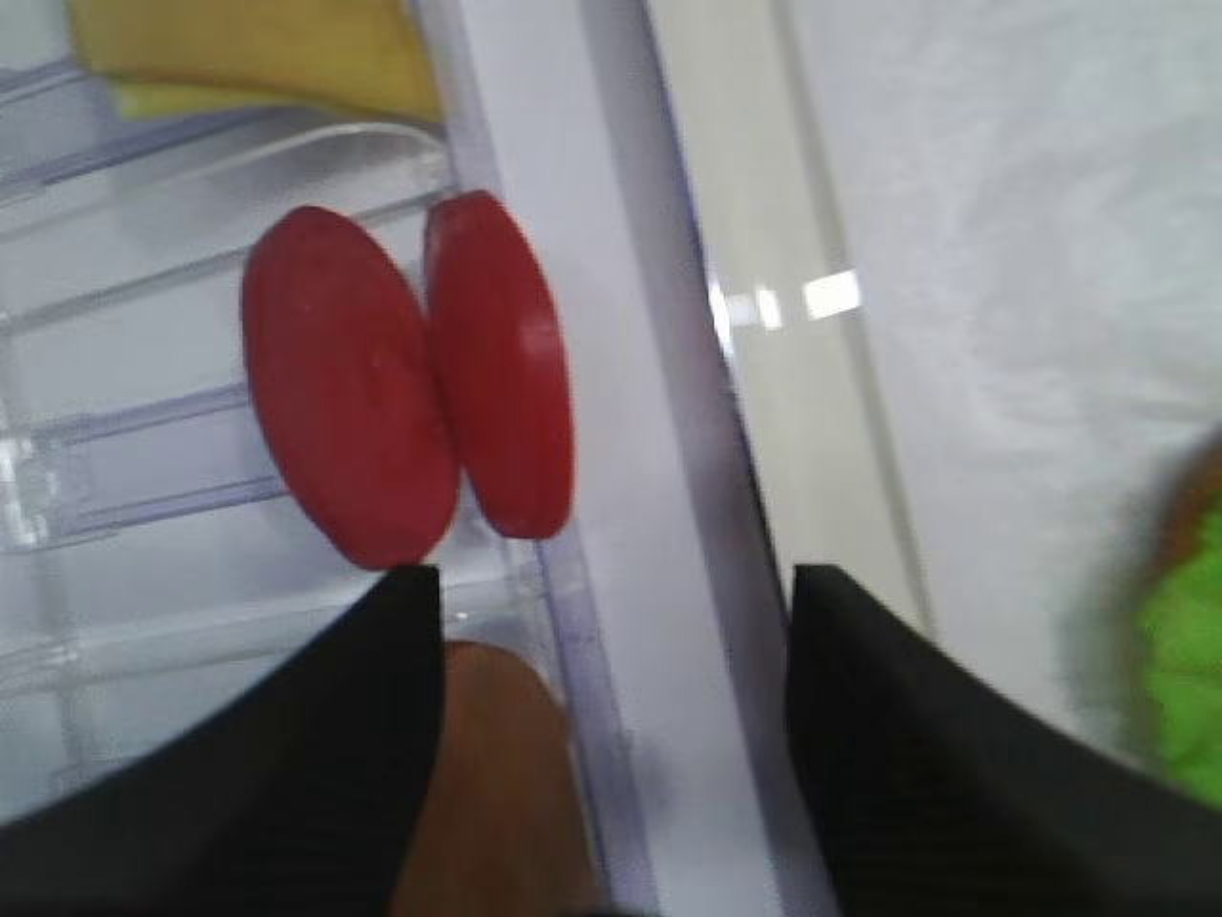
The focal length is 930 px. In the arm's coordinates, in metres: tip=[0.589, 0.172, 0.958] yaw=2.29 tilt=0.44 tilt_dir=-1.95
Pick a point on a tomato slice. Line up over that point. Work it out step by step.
Tomato slice: pixel (493, 325)
Going straight down, the gripper lands at: (715, 526)
Offset right in the picture ≈ -0.038 m
Offset up in the picture ≈ 0.048 m
Picture right, in the arm's axes = (cos(yaw), sin(yaw)) = (cos(2.29), sin(2.29)) = (-0.659, 0.752)
Picture up, in the arm's axes = (-sin(yaw), cos(yaw)) = (-0.752, -0.659)
Move = offset right · picture right + offset up · picture up = -0.038 · (-0.659, 0.752) + 0.048 · (-0.752, -0.659) = (-0.011, -0.060) m
Goal = tip + move = (0.589, 0.172) + (-0.011, -0.060) = (0.578, 0.112) m
Length of the move = √((-0.011)² + (-0.060)²) = 0.061 m
Already lined up (within 0.02 m)? 0.061 ≥ 0.02, so no
